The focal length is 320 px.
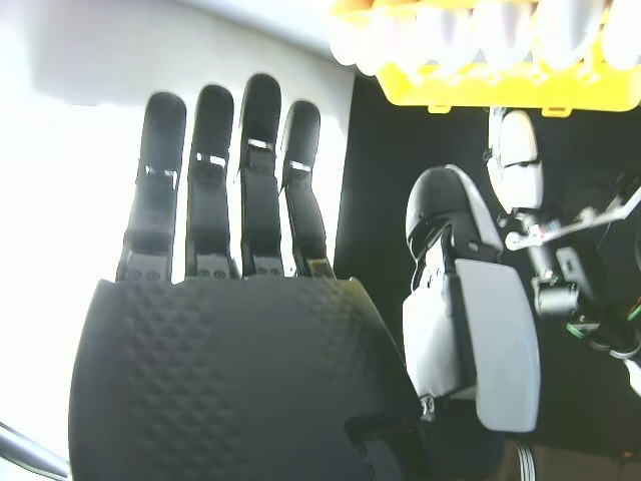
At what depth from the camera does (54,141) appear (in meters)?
0.30

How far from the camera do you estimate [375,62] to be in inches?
12.29

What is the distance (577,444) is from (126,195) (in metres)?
1.36

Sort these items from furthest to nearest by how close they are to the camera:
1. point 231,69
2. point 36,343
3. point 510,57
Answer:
point 231,69
point 36,343
point 510,57

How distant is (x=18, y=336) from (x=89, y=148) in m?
0.20

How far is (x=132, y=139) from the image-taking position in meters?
0.34

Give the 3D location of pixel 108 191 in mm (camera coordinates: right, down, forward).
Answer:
(-232, -62, 335)

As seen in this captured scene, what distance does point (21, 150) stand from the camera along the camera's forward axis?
279 mm

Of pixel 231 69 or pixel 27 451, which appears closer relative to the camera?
pixel 27 451

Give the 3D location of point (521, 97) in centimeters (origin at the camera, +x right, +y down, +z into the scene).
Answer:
(21.3, -16.4, 33.3)

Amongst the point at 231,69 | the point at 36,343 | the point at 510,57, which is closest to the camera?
the point at 510,57

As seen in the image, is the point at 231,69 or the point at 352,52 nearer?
the point at 352,52

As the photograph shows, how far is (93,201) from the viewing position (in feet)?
1.07

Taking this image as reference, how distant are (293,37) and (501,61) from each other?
30.6 cm

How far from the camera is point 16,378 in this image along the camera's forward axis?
11.87 inches

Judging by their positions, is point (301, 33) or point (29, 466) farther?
point (301, 33)

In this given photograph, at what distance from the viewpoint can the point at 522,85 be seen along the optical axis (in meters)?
0.33

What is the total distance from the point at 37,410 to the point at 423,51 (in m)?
0.52

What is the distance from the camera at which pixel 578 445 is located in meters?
0.95

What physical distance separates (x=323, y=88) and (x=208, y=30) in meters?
0.20

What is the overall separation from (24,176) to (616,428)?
141.7 cm

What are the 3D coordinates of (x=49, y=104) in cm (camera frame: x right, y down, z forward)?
(-26.0, -13.8, 28.8)

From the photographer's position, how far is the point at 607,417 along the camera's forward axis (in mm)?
884
